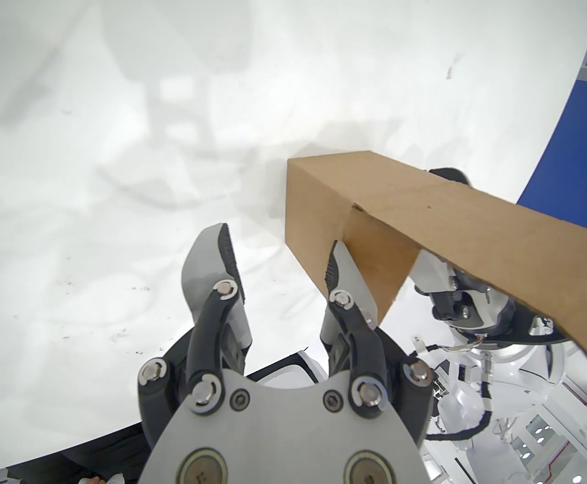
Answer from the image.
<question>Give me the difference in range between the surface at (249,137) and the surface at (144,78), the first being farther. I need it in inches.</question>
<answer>around 1.5 inches</answer>
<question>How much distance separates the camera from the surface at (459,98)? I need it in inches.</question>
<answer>around 7.7 inches</answer>
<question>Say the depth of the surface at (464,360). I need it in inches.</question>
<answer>around 9.5 inches</answer>
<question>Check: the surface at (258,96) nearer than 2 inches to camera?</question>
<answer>no</answer>
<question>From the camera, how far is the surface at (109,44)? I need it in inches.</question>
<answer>around 3.7 inches</answer>
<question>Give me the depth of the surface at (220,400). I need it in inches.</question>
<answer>around 2.2 inches</answer>
